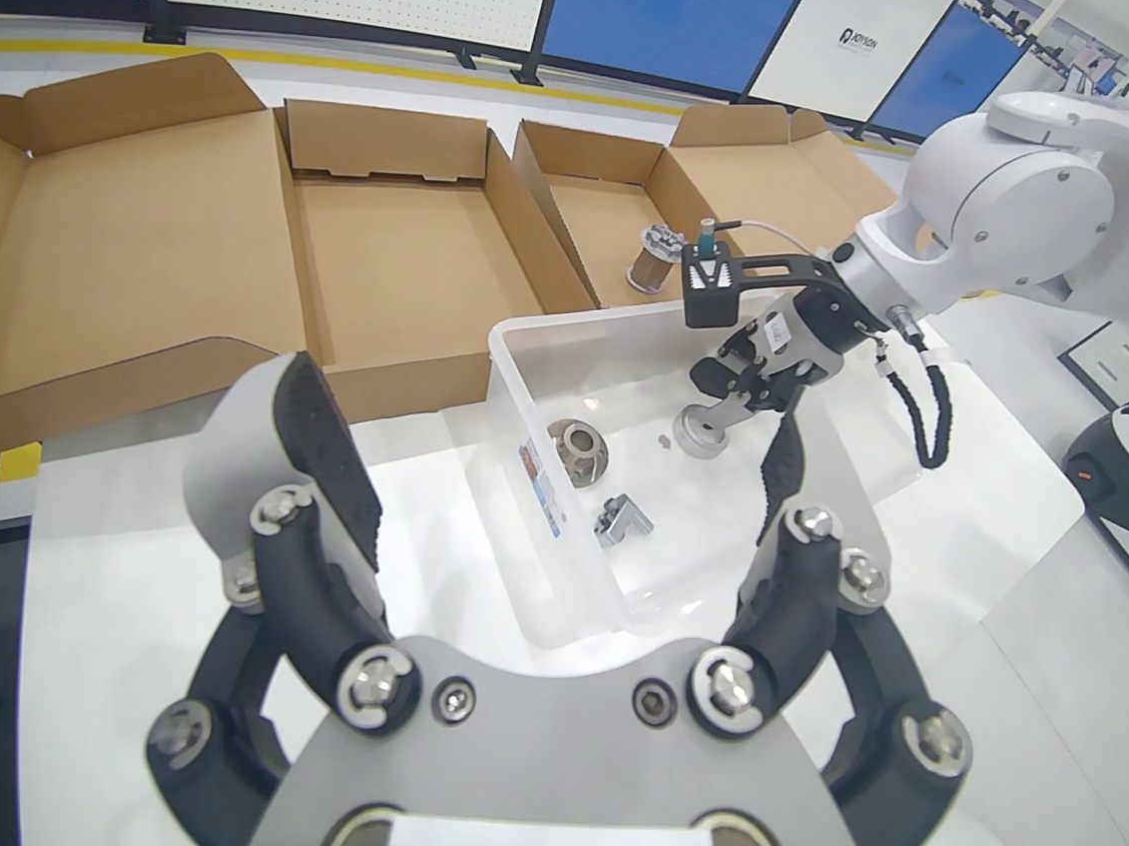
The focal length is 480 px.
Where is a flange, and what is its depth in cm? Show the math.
Position in the image: (580, 447)
Endpoints: (568, 418), (596, 481)
Apparent size = √((596 − 568)² + (481 − 418)²) = 69 px
Actual size ≈ 5.3 cm
Distance = focal length × actual size / apparent size = 480 × 5.3 / 69 = 36.9 cm
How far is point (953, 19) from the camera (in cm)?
248.0
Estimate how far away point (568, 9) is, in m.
1.81
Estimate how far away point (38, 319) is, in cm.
30.6
